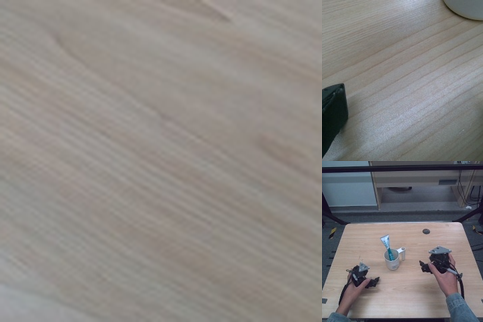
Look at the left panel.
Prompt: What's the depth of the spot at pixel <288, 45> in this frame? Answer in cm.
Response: It's about 29.9 cm away.

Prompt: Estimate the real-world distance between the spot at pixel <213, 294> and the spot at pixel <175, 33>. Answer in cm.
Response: Straight line: 11.8 cm.

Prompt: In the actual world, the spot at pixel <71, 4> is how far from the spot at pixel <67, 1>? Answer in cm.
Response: Best guess: 0.2 cm.

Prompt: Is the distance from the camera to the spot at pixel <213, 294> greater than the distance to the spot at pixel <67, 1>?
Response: No

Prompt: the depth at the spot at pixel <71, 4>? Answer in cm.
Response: The depth is 29.2 cm.

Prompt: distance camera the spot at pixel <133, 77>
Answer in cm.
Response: About 27.5 cm from the camera.

